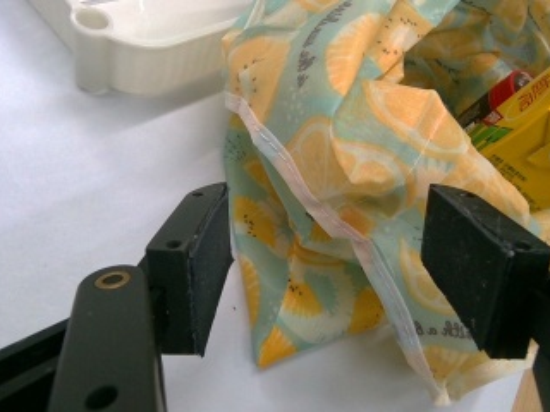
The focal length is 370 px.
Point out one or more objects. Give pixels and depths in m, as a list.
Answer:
- lemon-print fabric bag (339, 155): 0.107 m

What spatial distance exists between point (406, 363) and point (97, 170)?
0.575ft

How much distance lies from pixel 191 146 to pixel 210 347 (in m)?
0.101

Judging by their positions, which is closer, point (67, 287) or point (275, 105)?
point (275, 105)

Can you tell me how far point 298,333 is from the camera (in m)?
0.158

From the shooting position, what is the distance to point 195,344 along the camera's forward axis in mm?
78

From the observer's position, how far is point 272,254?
0.568 ft

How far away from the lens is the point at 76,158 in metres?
0.172

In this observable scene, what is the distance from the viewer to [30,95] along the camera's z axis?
0.582 feet

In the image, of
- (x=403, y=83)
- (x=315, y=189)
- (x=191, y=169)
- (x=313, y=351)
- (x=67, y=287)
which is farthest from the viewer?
(x=403, y=83)

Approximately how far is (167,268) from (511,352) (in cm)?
7.1

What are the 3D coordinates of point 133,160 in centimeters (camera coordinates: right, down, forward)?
(-6.8, -2.2, 18.2)

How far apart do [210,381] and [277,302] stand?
41 millimetres

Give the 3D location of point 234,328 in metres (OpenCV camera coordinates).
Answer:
(-0.017, 0.053, 0.162)

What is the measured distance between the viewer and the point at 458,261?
83mm

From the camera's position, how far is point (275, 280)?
166mm

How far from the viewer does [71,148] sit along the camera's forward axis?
0.173 m

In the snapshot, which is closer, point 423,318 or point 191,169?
point 423,318
